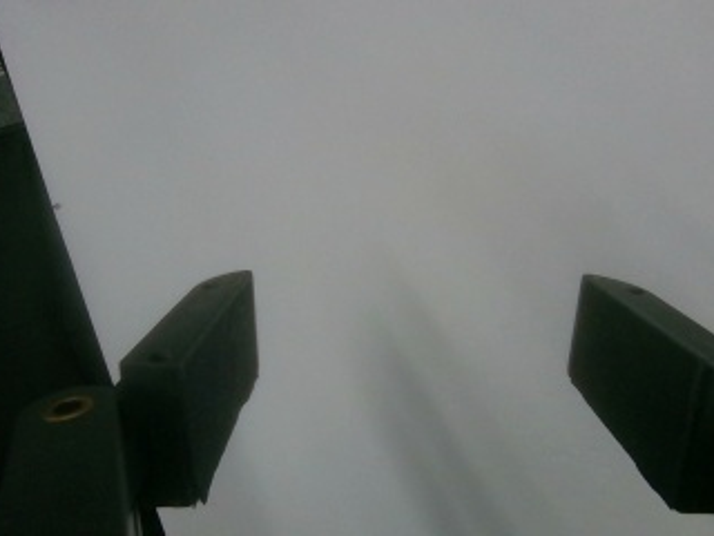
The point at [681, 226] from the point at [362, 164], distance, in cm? ~13.4 cm
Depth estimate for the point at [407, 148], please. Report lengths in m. ~0.215 m
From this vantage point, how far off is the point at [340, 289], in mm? ~189 mm
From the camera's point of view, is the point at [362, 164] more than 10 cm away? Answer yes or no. yes
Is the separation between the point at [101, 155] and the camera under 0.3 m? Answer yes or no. yes
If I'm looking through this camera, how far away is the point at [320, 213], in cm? ~20.4 cm
